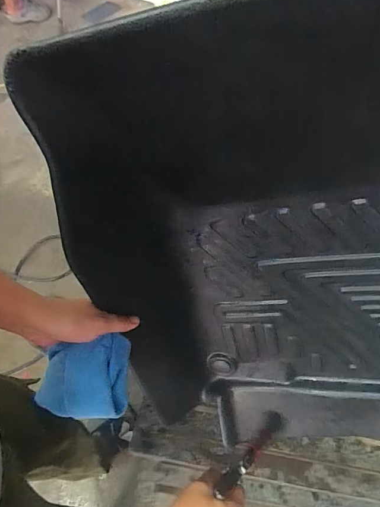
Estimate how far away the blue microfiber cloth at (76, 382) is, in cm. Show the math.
Opposite edges: (34, 395), (128, 394)
Actual span ≈ 12.8 cm
Span in the image = √((128 − 34)² + (395 − 394)²) = 94 px
Focal length ≈ 360 px
Distance = focal length × actual span / span in the image = 360 × 12.8 / 94 = 49.0 cm
